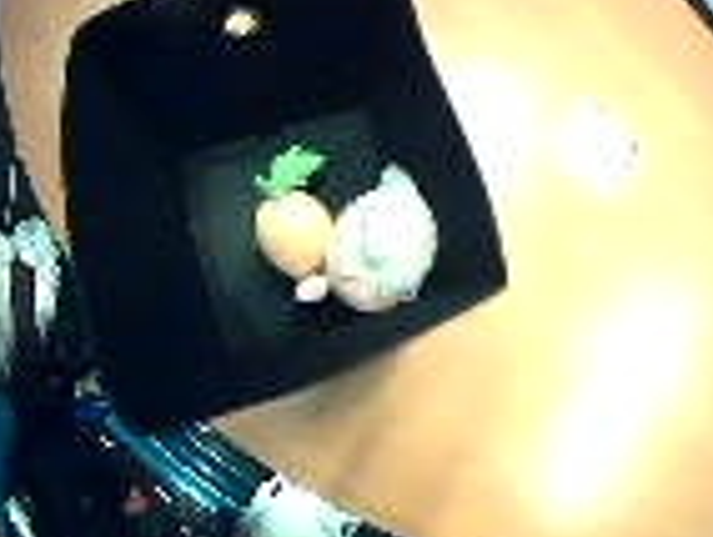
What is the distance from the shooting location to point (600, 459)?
0.506m

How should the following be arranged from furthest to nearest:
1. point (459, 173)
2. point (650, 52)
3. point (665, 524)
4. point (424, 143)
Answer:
point (650, 52), point (665, 524), point (424, 143), point (459, 173)

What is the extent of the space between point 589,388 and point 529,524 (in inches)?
9.50

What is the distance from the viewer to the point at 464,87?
1.819 ft

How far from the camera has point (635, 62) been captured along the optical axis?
0.572m

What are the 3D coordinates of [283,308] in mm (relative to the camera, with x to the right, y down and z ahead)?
(-93, 51, 517)

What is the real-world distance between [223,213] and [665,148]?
80.1 centimetres

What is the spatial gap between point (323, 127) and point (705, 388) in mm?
838

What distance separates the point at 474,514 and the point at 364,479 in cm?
16.8

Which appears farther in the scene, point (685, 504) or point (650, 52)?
point (650, 52)

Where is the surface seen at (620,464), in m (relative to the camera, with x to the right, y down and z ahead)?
(0.397, 0.362, 0.504)

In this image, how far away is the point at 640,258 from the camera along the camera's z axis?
0.530m

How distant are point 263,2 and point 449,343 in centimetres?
45.1

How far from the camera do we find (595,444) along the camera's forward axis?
0.507 m

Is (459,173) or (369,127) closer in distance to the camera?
(459,173)

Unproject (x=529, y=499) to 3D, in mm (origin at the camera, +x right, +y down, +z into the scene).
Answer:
(220, 367, 502)

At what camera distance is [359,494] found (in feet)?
1.657

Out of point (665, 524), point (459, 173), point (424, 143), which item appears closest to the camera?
point (459, 173)

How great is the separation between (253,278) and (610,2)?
90.6cm

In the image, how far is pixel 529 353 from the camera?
519mm

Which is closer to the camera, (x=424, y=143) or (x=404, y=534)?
(x=424, y=143)

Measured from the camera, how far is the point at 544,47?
0.564 meters

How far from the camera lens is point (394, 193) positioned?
0.391m
